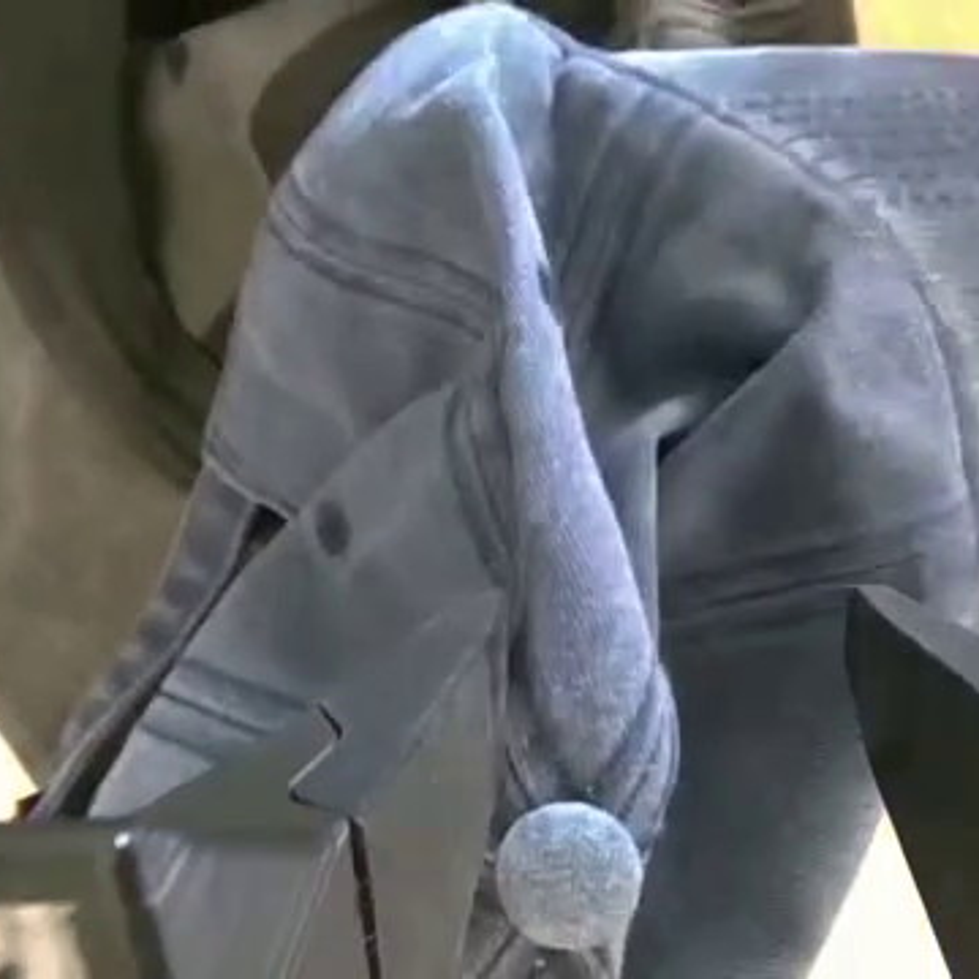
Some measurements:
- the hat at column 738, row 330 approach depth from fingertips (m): 0.04
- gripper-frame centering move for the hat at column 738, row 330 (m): right 0.01 / up 0.03
